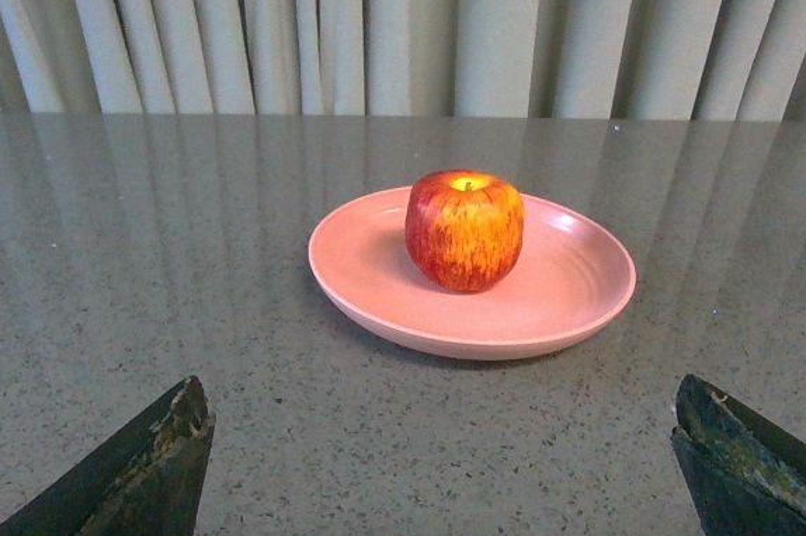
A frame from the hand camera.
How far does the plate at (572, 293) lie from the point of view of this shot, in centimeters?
about 33.8 centimeters

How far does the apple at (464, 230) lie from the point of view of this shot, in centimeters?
about 30.8 centimeters

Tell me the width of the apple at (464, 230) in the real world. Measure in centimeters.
about 6.8 centimeters

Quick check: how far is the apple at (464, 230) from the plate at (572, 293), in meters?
about 0.084 meters

